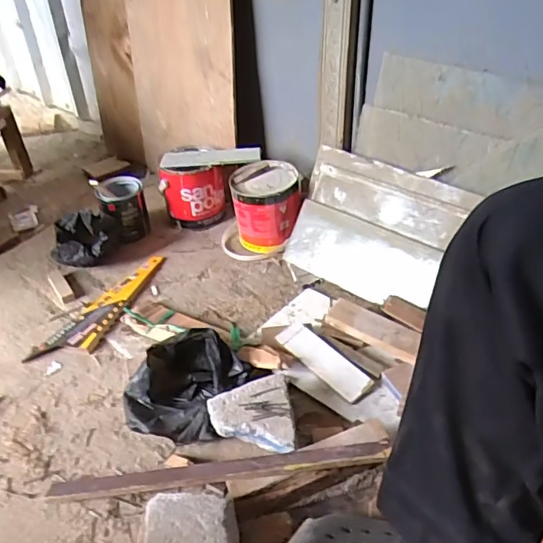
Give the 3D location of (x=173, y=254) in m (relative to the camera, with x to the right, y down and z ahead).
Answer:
(-0.225, -0.040, 1.196)

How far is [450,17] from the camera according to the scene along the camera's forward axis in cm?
82.2

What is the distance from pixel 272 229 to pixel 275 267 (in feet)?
0.275

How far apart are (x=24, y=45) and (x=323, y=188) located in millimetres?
1311

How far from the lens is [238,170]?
1164 mm

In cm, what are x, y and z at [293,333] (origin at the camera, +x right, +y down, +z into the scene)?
(3.9, 11.1, 93.9)

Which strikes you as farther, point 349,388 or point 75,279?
point 75,279

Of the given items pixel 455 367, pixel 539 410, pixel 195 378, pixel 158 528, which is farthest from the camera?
pixel 195 378

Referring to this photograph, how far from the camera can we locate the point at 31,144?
65.17 inches

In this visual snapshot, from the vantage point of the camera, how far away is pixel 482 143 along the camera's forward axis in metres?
0.943

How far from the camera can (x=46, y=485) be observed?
76.3cm

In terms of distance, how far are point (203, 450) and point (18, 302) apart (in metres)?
0.543

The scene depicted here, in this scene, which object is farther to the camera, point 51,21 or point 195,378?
point 51,21

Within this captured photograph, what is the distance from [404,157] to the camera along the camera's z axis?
1037 mm

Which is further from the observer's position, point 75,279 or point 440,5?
point 75,279

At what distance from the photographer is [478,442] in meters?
0.467

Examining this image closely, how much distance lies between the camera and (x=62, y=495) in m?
0.737

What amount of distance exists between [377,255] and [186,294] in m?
0.408

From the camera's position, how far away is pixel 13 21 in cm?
172.6

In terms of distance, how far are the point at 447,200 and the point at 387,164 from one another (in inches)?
6.01

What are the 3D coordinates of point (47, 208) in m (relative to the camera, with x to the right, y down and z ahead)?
(-0.612, -0.172, 1.416)

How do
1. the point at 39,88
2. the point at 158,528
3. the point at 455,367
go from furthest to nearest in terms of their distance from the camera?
the point at 39,88 → the point at 158,528 → the point at 455,367

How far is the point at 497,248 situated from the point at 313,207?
72.5 cm
